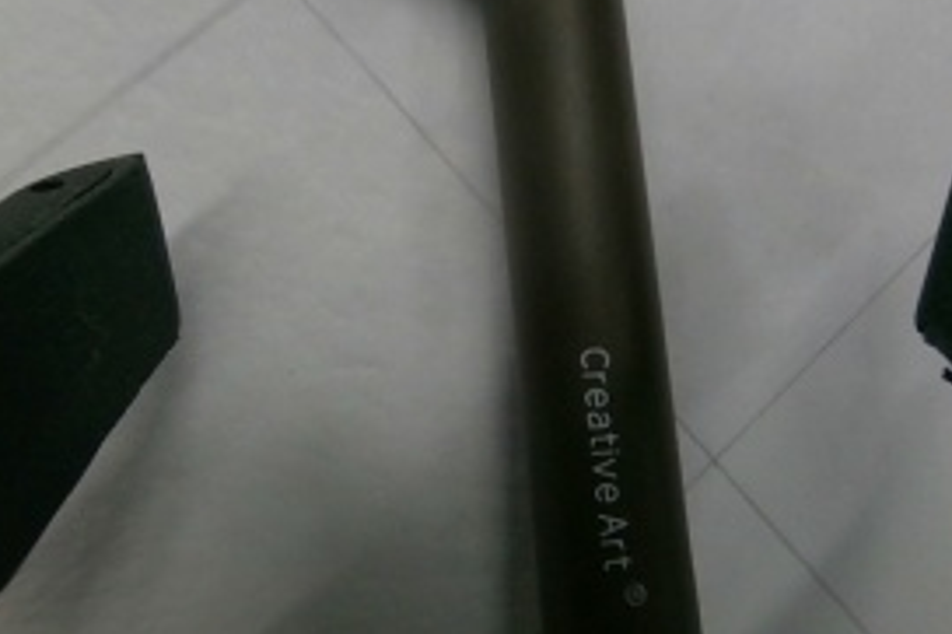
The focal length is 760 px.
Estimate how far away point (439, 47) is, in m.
0.108
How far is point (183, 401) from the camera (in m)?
0.100
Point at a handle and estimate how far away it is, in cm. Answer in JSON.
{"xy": [621, 607], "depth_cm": 8.7}
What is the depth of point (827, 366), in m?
0.110
